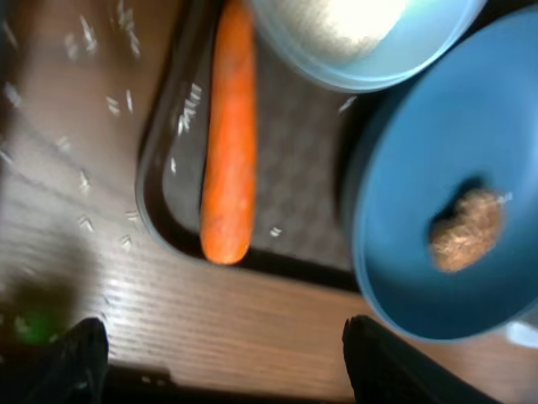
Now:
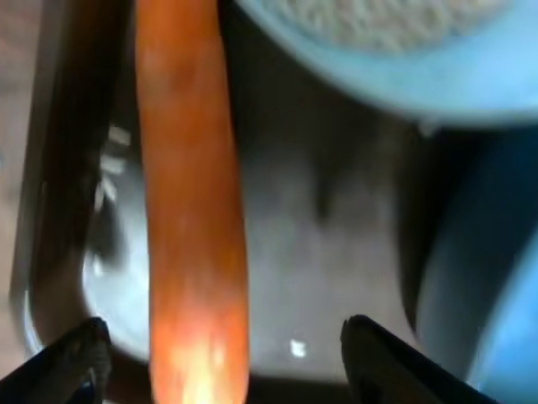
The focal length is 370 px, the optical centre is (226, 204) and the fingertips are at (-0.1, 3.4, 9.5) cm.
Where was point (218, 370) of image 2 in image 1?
[244, 208]
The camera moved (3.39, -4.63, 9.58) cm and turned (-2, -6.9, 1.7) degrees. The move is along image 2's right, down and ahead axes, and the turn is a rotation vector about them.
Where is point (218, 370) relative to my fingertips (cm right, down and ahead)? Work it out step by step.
Same point in image 1: (244, 208)
Lens distortion: small
Corrected for the turn = (244, 208) rotated by (2, 6.9, -1.7) degrees = (289, 194)
Disparity in y = 194 - 370 = -176 px
Pixels from centre = 194 - 204 = -10 px
Depth = (focal length * move down - pixels from centre * move ahead) / disparity = (370 * (-4.63) - (-10) * 9.58) / (-176) = (-1713.1 - (-95.8)) / (-176) = -1617.3 / (-176) = 9.2 cm
Right of the camera = (x - centre x) * depth / focal length = (218 - 226) * 9.2 / 370 = -0.2 cm
Down from the camera = (y - centre y) * depth / focal length = (370 - 204) * 9.2 / 370 = 4.1 cm
Offset = (right, down, depth) - fingertips = (-0.2, 4.1, 9.2) - (-0.1, 3.4, 9.5) = (-0.1, 0.7, -0.3) cm
Is that point where the fingertips would close? yes
